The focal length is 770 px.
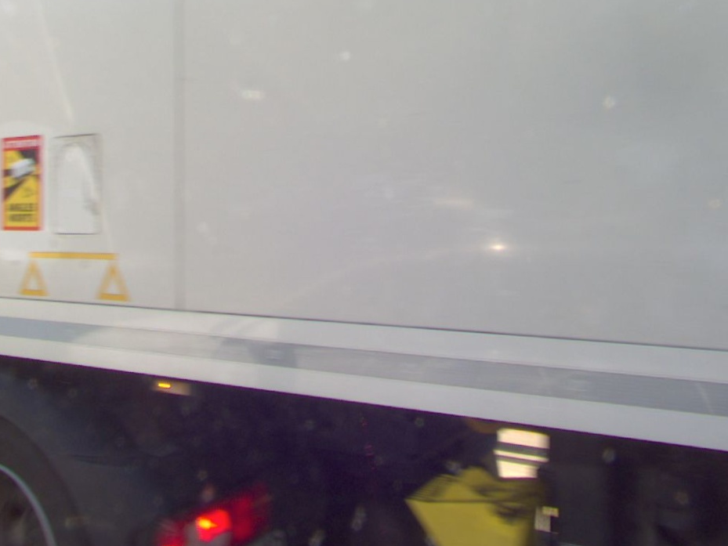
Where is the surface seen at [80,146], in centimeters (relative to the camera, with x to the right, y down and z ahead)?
(-73, -32, 193)

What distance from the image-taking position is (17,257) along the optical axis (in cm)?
203

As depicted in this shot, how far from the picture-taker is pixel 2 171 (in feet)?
6.76

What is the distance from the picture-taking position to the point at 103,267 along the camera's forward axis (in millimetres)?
1901

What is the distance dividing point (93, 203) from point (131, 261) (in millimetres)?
181

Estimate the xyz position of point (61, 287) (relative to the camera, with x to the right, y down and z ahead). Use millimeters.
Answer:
(-784, 34, 1957)

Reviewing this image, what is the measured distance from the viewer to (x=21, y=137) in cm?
201

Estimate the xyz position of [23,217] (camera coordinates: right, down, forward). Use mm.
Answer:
(-926, -145, 2034)

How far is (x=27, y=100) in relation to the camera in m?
2.01

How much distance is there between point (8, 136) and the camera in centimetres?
204

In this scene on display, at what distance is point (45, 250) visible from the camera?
6.48ft

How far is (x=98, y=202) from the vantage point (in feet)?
6.21

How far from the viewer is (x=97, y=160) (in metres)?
1.88
